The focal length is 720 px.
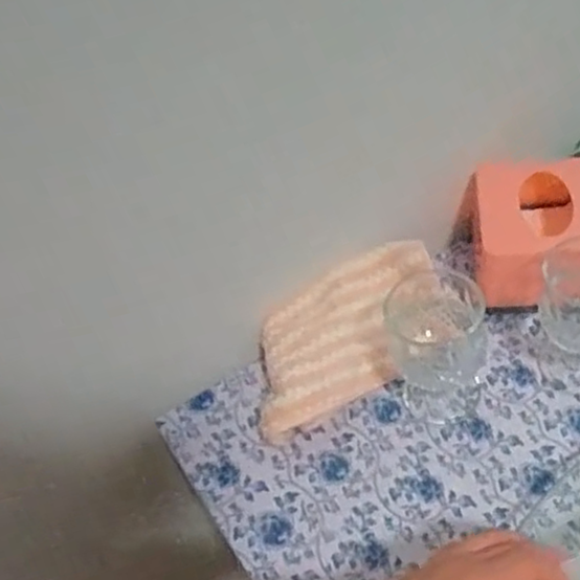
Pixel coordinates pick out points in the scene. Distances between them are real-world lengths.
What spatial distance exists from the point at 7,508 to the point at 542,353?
40.9 centimetres

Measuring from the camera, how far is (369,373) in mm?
570

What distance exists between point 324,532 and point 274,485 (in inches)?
2.16

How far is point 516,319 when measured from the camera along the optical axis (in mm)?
578

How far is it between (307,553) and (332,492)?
0.154ft

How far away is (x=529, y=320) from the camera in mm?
573

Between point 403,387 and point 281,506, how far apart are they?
0.423 feet

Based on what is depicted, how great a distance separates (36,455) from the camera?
0.550m

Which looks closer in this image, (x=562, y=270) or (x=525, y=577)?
(x=525, y=577)

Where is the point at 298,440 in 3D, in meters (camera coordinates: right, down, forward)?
(0.009, 0.115, 0.549)

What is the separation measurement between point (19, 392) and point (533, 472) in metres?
0.353

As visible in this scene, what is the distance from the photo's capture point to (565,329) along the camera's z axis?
1.609 feet

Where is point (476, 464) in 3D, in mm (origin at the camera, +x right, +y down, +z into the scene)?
(135, 127, 501)

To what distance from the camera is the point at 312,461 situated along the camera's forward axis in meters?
0.536

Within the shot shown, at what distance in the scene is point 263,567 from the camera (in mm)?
489

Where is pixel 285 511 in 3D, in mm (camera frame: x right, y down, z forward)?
(-2, 159, 515)

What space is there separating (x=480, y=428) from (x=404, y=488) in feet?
0.241

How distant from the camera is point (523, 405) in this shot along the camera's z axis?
0.525 m

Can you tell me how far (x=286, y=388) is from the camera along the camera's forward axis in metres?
0.525
